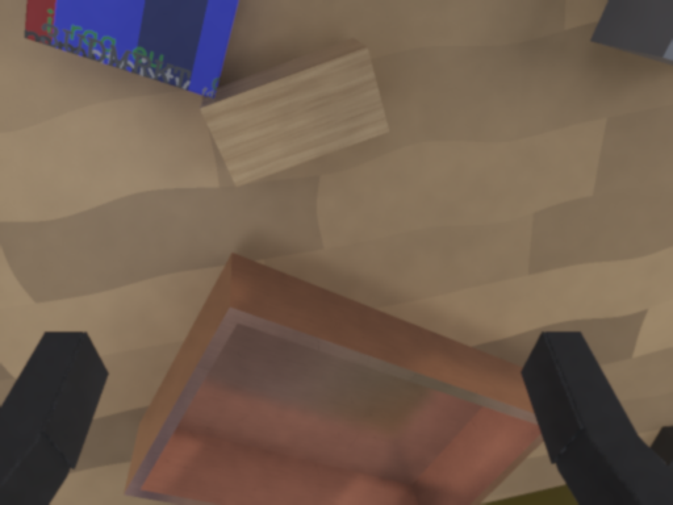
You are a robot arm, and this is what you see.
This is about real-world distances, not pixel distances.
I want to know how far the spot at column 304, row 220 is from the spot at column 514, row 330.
16 centimeters

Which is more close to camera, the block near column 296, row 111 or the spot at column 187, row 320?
The block near column 296, row 111

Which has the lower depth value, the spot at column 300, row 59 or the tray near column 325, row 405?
The spot at column 300, row 59

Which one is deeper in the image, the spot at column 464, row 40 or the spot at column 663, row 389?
The spot at column 663, row 389

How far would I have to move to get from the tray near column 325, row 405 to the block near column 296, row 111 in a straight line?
20 centimeters

